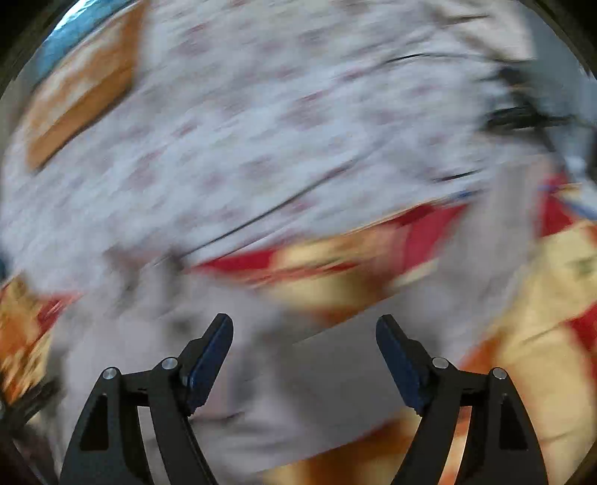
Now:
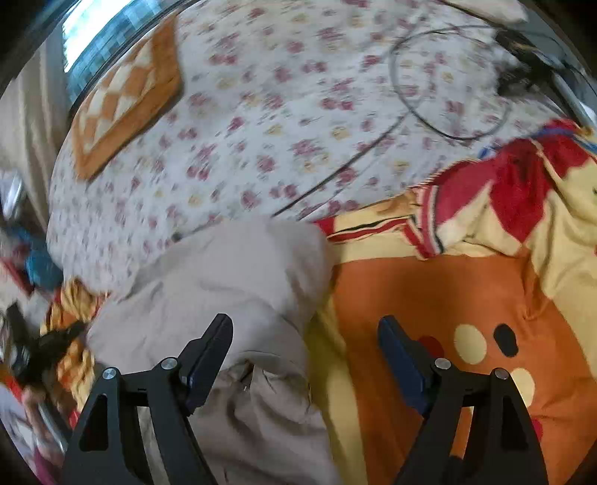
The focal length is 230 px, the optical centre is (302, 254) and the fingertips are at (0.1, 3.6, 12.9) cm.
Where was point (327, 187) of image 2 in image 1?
[277, 215]
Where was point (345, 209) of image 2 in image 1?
[295, 242]
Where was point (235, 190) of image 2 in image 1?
[178, 205]
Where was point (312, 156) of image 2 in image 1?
[267, 176]
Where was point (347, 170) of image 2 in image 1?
[303, 198]
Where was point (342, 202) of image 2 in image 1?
[292, 233]
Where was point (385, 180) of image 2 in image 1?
[344, 213]
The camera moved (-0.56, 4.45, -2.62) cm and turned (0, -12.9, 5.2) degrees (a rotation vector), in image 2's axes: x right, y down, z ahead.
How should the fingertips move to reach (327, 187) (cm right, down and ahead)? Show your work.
Match in image 1: (277, 215)
Lens distortion: small
Corrected for the turn = (277, 215) rotated by (0, 12.9, -5.2) degrees = (325, 215)
Shift in y = 215 − 187 = 28 px
Pixels from centre = 215 − 254 = -39 px
Depth = (focal length × move down − pixels from centre × move ahead) / shift = (230 × 4.45 − (-39) × (-2.62)) / 28 = (1023.5 − 102.18) / 28 = 921.32 / 28 = 32.9 cm
Right of the camera ≈ 3.7 cm
Down from the camera ≈ -9.9 cm
Offset = (right, down, depth) − fingertips = (3.7, -9.9, 32.9) − (0.1, 3.6, 12.9) = (3.6, -13.5, 20.0) cm
Between the fingers? no
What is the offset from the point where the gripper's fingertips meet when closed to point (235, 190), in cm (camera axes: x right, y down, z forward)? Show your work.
Match in image 1: (178, 205)
Lens distortion: large, but it mostly cancels out here
Corrected for the turn = (178, 205) rotated by (0, 12.9, -5.2) degrees = (235, 218)
Shift in y = 218 − 190 = 28 px
Pixels from centre = 218 − 254 = -36 px
Depth = (focal length × move down − pixels from centre × move ahead) / shift = (230 × 4.45 − (-36) × (-2.62)) / 28 = (1023.5 − 94.32) / 28 = 929.18 / 28 = 33.2 cm
Right of the camera ≈ -10.3 cm
Down from the camera ≈ -9.9 cm
Offset = (right, down, depth) − fingertips = (-10.3, -9.9, 33.2) − (0.1, 3.6, 12.9) = (-10.4, -13.5, 20.3) cm
Between the fingers? no
